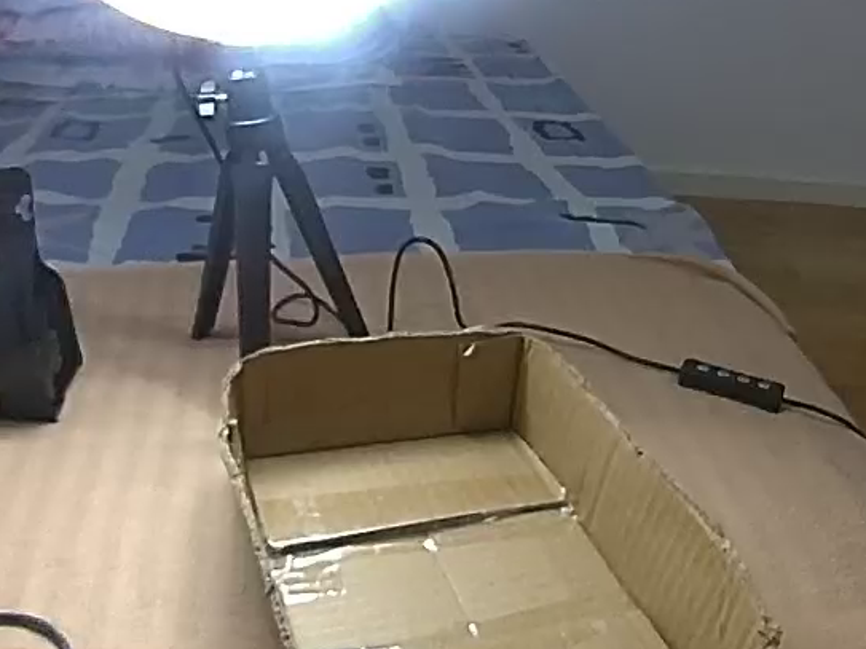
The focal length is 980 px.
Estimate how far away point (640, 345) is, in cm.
66.7
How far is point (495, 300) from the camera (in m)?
0.71
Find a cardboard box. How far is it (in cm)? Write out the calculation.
Location: (511, 621)
Edge pixels: (277, 619), (681, 494)
Apparent span = √((681 - 277)² + (619 - 494)²) = 423 px
Real span ≈ 18.5 cm
Distance from the camera = focal length · real span / apparent span = 980 · 18.5 / 423 = 42.9 cm
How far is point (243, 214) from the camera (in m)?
0.54
